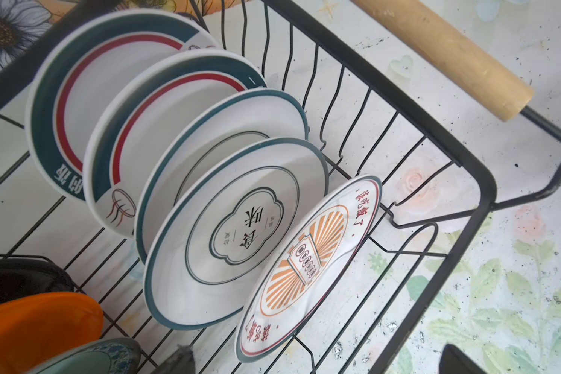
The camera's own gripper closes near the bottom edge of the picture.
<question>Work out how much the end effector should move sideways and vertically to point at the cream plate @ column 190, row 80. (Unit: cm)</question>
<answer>Left: 9.0 centimetres, up: 8.8 centimetres</answer>
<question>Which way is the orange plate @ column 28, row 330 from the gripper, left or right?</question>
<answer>Left</answer>
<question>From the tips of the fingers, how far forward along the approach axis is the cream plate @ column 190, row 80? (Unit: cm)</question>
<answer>Approx. 14.7 centimetres</answer>
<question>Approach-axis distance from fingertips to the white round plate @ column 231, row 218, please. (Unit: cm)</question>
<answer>Approx. 11.4 centimetres</answer>
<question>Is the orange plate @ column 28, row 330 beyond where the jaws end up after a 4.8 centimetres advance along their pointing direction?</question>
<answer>Yes</answer>
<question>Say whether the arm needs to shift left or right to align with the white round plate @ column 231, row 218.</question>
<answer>Left</answer>
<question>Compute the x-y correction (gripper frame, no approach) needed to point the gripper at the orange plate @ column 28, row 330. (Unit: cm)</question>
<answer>Left: 23.8 centimetres, down: 8.4 centimetres</answer>
